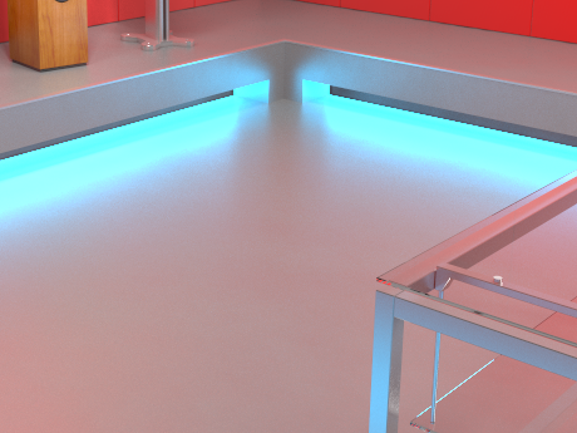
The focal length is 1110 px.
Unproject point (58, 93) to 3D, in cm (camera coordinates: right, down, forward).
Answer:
(-77, -41, 367)

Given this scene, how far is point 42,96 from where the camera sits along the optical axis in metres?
3.64

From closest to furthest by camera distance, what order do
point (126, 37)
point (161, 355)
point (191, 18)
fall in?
point (161, 355) → point (126, 37) → point (191, 18)

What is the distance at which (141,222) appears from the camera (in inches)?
129

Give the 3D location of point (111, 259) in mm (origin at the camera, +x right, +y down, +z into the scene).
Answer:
(-482, 115, 3026)

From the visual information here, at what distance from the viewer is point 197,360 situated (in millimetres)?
2511

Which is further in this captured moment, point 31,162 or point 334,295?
point 31,162

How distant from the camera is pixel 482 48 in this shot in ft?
14.8

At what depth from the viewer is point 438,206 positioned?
3489mm

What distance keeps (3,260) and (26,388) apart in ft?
2.31

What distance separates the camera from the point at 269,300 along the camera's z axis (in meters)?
2.81

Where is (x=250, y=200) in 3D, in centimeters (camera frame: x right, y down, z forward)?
(-12, -5, 349)

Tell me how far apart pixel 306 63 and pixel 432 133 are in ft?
2.10

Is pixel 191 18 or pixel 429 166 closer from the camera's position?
pixel 429 166

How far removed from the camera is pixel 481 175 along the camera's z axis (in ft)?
12.4

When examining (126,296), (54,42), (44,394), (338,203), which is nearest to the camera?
(44,394)

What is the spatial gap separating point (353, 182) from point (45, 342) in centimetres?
141

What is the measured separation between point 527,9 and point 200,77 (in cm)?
150

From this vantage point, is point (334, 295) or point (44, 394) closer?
point (44, 394)

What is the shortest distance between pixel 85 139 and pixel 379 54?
120 cm

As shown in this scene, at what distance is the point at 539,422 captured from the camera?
1389 mm

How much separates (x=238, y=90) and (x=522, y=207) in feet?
10.8

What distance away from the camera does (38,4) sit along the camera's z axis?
12.7ft
